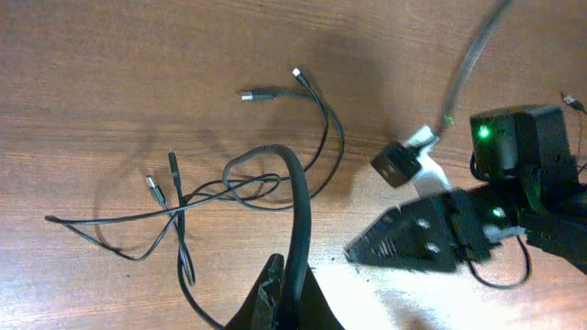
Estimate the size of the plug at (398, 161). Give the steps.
Actual size ~ 4.1 cm
Endpoints: (384, 147), (413, 176)
Size in pixels = sqrt((413 - 384)**2 + (176 - 147)**2) = 41 px
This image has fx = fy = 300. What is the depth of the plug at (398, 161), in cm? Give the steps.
Distance from the camera = focal length * actual size / size in pixels = 300 * 4.1 / 41 = 30.0 cm
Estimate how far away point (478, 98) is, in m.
0.463
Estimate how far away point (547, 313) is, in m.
0.524
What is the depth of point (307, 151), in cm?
38.0
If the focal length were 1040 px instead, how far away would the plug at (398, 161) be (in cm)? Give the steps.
Distance from the camera = focal length * actual size / size in pixels = 1040 * 4.1 / 41 = 104.0 cm
